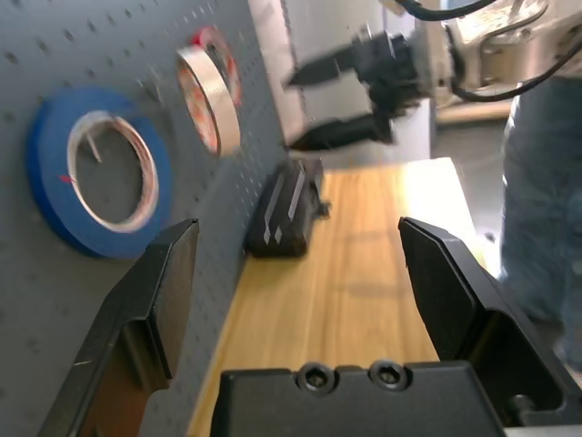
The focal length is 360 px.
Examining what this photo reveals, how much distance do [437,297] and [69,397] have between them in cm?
9.0

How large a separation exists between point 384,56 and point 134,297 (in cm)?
29.7

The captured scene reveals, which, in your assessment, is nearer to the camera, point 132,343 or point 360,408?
point 360,408

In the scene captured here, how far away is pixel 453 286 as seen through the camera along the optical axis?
9.3 centimetres

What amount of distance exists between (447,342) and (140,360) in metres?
0.078

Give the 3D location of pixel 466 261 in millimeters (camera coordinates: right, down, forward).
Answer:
(46, 11, 95)

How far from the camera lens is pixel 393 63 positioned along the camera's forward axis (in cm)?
30.3

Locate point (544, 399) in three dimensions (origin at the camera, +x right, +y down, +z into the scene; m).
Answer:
(0.048, 0.034, 0.068)

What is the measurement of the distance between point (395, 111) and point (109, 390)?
0.955 feet

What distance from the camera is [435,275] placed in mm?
104

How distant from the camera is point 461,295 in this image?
88mm

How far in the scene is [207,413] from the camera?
339mm

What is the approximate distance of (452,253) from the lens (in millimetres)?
98

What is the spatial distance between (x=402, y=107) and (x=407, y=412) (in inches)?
11.13

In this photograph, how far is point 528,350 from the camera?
73mm

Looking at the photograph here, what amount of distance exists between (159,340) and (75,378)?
0.020 metres

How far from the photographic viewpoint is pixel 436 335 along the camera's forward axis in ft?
0.336

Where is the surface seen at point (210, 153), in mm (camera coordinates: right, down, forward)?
(-92, -76, 407)

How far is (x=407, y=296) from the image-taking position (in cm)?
41.3
